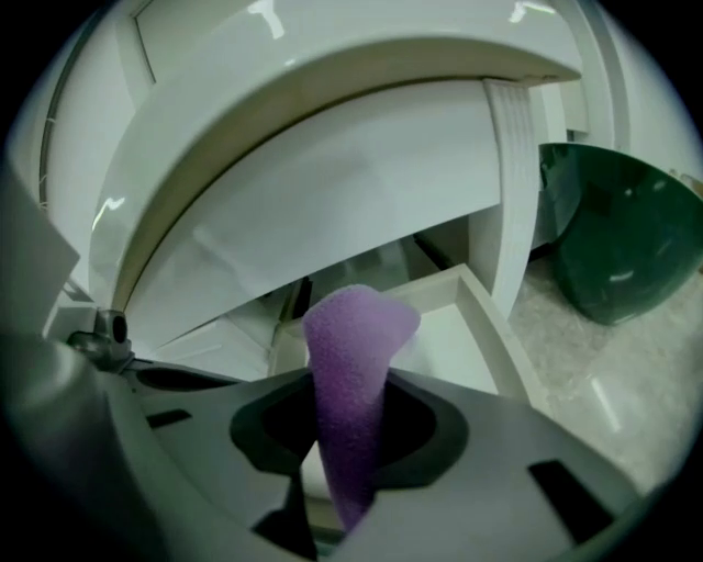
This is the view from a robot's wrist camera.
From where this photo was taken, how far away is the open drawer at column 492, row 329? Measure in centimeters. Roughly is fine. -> 12
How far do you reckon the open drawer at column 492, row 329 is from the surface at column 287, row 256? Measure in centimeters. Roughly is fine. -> 18
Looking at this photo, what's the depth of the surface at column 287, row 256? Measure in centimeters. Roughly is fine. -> 11
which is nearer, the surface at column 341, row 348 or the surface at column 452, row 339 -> surface at column 341, row 348
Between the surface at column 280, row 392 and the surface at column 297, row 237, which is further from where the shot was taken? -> surface at column 297, row 237
